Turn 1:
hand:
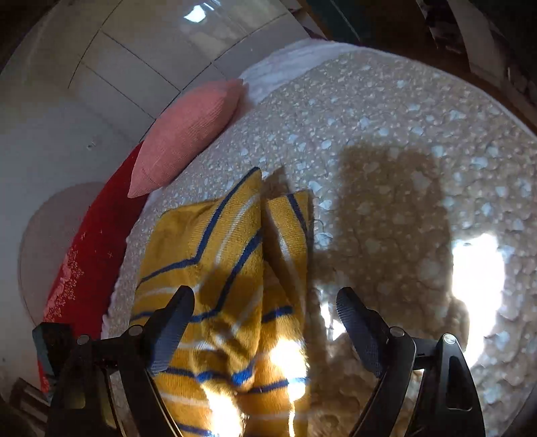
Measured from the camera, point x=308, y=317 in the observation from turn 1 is 5 in away.
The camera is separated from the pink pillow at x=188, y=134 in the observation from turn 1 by 17 in.
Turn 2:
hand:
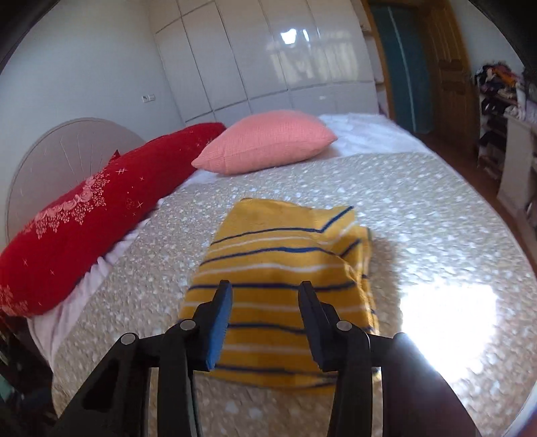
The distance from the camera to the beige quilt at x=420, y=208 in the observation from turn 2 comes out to 11 in.
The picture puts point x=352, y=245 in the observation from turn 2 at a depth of 9 in.
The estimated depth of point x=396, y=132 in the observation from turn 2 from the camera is 25 in.
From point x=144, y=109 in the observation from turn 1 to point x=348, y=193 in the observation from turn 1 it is 92 in.
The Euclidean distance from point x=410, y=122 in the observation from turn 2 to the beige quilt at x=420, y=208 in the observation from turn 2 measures 116 in.
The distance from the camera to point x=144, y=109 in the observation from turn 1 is 64 in.
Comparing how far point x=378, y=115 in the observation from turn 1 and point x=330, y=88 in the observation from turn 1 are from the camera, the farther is point x=330, y=88 in the observation from turn 1.
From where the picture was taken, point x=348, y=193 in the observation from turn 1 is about 6 in away.
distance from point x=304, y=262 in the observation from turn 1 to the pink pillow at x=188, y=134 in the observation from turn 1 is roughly 17 in
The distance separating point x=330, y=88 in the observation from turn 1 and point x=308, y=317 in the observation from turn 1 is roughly 12 in.
